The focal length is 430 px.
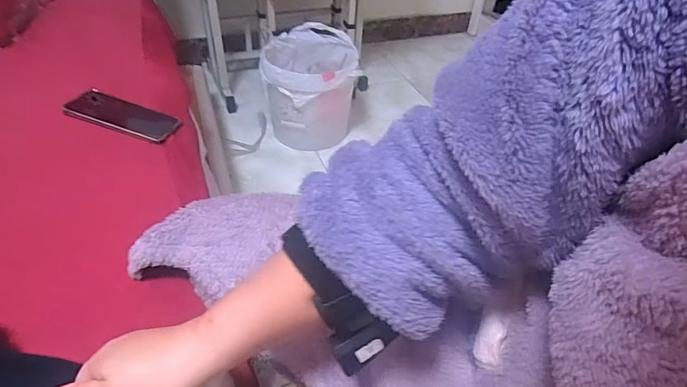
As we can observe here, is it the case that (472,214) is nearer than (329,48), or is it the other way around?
(472,214)

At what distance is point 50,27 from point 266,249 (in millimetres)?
745

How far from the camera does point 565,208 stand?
8.92 inches

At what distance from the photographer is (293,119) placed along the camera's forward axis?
4.128 feet

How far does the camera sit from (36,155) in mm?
609

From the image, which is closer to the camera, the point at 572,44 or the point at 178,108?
the point at 572,44

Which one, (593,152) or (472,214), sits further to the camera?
(472,214)

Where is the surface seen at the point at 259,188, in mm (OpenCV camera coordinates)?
(-228, -13, 1166)

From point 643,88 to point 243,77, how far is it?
5.215 feet

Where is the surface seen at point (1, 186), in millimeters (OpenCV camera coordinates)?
(-447, -9, 566)

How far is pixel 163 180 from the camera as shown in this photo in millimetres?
634

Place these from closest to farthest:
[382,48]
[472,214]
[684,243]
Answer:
[684,243]
[472,214]
[382,48]

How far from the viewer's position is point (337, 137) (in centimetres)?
134.1

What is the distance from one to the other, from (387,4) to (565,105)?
1.730m

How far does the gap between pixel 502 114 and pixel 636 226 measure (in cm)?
7.9

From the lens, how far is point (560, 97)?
202 millimetres

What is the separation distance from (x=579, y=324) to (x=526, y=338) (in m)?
0.110

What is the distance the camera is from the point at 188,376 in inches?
11.74

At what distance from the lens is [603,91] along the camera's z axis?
0.175m

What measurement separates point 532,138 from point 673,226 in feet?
0.224

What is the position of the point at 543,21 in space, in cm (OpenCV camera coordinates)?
(8.9, -7.6, 19.3)

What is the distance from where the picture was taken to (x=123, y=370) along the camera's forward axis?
302mm

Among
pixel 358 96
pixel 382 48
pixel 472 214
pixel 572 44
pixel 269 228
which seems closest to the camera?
pixel 572 44
